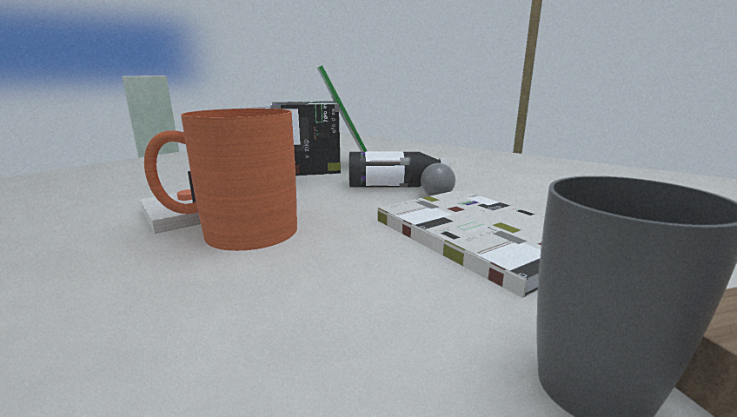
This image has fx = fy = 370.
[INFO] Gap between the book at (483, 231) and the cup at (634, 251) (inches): 2 inches
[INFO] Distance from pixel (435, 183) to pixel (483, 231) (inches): 5 inches
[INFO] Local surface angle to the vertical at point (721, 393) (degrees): 0°
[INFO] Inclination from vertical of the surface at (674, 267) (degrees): 2°
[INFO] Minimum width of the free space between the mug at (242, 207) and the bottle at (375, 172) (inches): 5 inches
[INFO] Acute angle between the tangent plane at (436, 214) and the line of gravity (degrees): 90°
